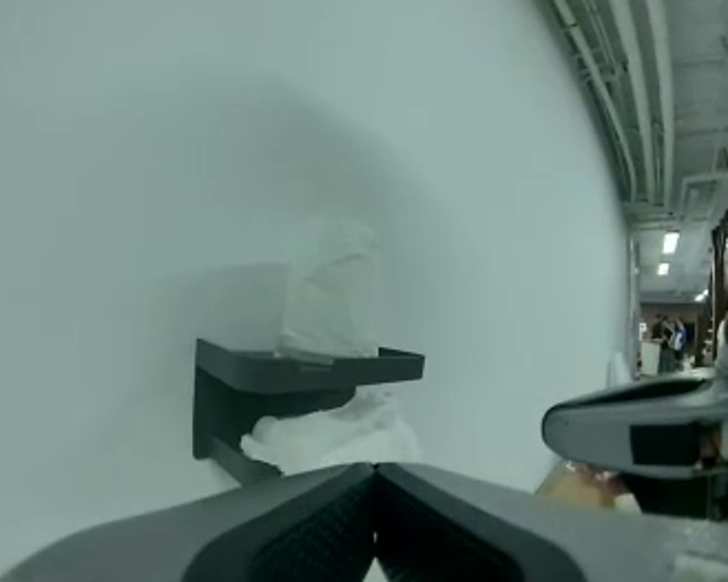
distance from camera to the surface at (591, 215)? Use millimetres. Format: JSON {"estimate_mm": 1285}
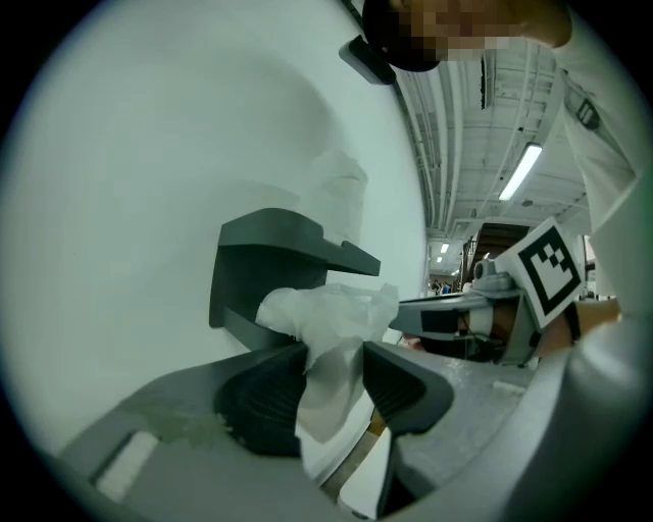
distance from camera to the surface at (350, 354)? Use millimetres. Format: JSON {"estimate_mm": 84}
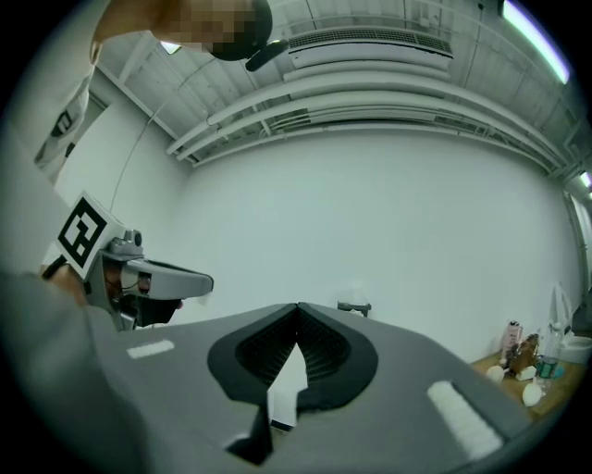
distance from camera to the surface at (328, 163)? Use millimetres. Format: JSON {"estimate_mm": 1045}
